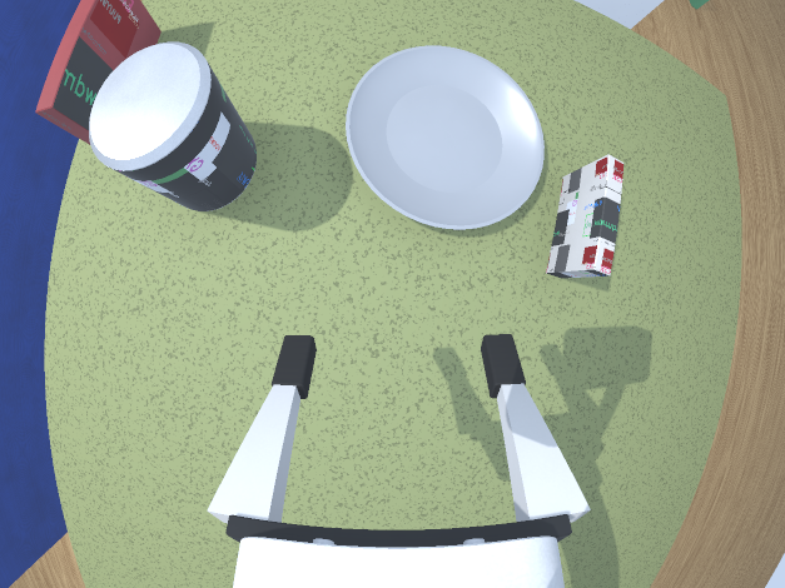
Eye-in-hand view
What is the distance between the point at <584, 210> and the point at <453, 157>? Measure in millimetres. approximately 104 mm
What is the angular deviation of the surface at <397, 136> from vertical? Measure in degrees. approximately 90 deg
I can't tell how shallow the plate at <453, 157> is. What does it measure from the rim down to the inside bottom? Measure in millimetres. approximately 15 mm
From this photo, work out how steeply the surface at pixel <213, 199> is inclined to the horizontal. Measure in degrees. approximately 90 deg
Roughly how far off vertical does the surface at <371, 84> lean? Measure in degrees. approximately 57 deg
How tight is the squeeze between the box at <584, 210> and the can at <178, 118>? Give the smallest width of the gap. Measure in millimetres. approximately 232 mm
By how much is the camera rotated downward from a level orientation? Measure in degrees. approximately 83 deg
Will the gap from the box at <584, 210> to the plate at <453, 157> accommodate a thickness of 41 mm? no
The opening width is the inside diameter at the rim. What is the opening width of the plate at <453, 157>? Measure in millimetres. approximately 146 mm
